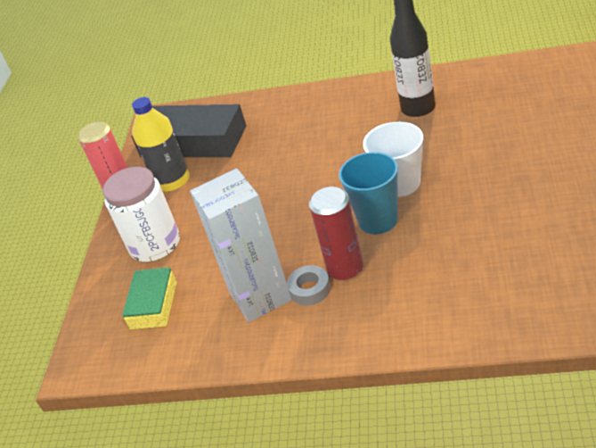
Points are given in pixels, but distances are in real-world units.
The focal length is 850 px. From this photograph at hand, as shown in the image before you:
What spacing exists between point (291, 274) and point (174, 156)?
331 mm

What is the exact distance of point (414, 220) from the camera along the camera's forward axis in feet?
4.09

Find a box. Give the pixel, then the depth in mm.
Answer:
[205,128], 1448 mm

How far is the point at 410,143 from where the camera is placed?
4.248 ft

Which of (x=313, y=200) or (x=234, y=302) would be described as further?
(x=234, y=302)

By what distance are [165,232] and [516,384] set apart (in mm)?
1072

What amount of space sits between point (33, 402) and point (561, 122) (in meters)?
1.59

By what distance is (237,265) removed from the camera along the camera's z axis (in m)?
1.10

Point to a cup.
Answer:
(373, 201)

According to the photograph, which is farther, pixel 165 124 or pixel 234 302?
pixel 165 124

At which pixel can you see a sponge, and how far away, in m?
(150, 298), 1.196 m

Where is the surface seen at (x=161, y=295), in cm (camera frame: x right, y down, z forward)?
(-19.2, 10.1, 119.5)

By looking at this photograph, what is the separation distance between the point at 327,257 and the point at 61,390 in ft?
1.32

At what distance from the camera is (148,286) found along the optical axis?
3.988 feet

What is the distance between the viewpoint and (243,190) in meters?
1.06

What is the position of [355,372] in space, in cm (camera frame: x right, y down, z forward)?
(7.2, 18.6, 106.8)

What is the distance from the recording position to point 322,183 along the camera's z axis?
4.442 feet

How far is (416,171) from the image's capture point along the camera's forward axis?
1267 mm

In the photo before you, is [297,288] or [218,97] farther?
[218,97]

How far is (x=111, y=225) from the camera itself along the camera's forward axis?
4.555ft
